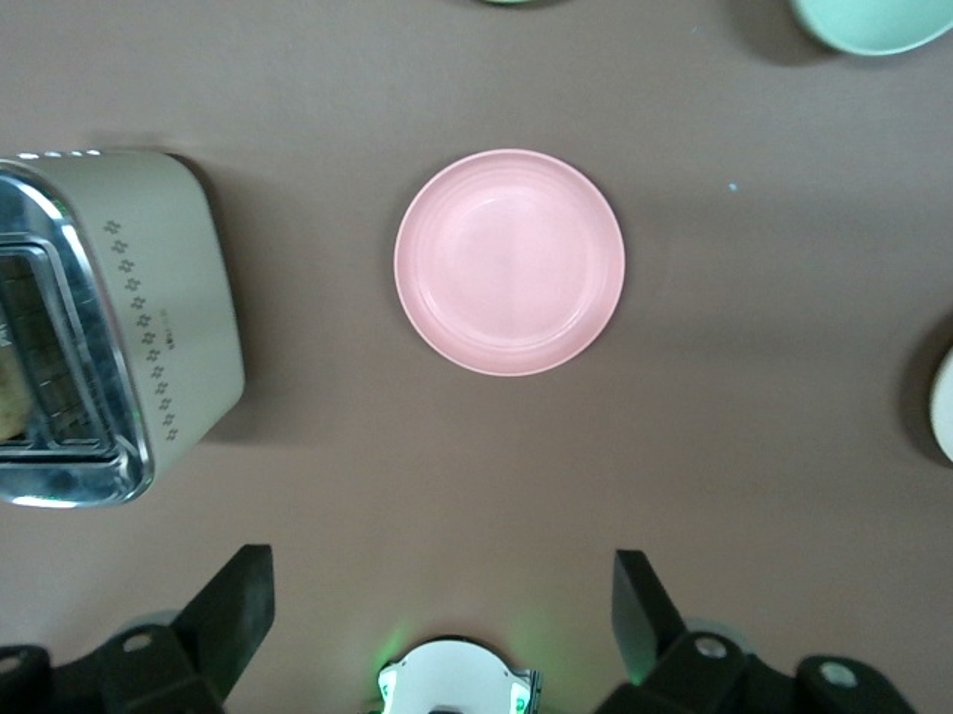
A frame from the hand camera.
<question>If you counted objects on each side of the photo's vertical midline, which side's count, right or left, would include the toaster?</question>
<answer>Left</answer>
<question>In which direction, left or right, would the toaster travel across the frame if it were taken away from the middle?</question>
<answer>Left</answer>
